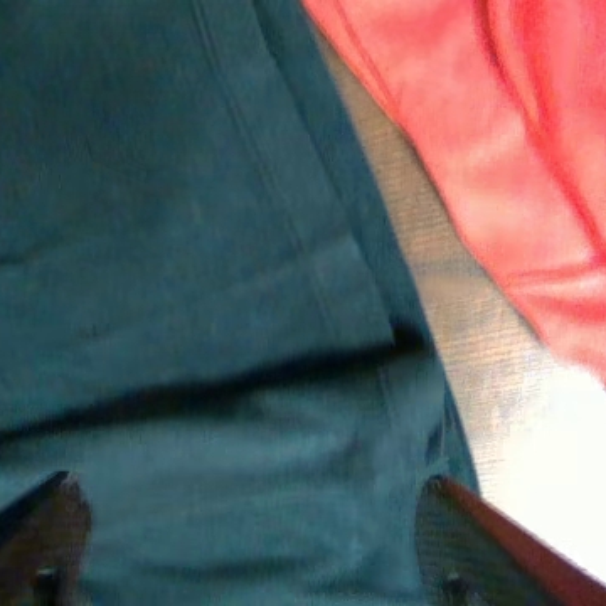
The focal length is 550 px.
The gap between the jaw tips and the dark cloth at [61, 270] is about 18 cm.
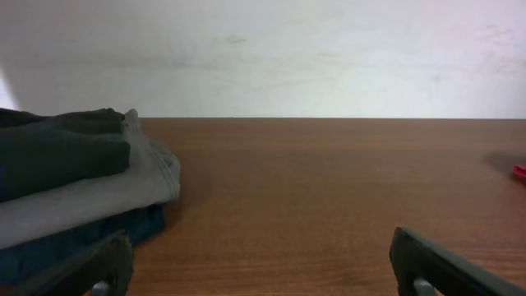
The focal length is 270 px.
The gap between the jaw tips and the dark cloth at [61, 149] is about 27 cm.
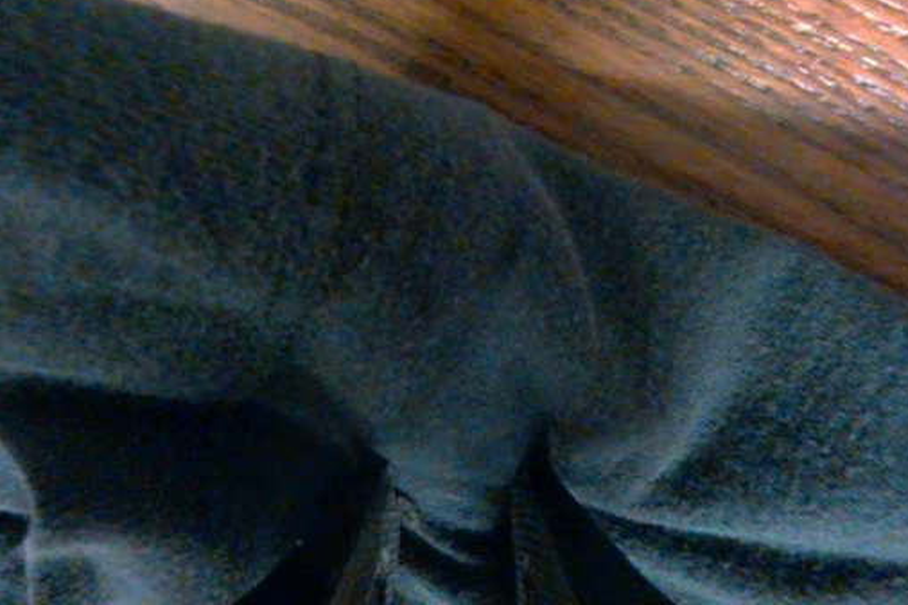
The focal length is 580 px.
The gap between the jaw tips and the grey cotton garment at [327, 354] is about 3 cm.
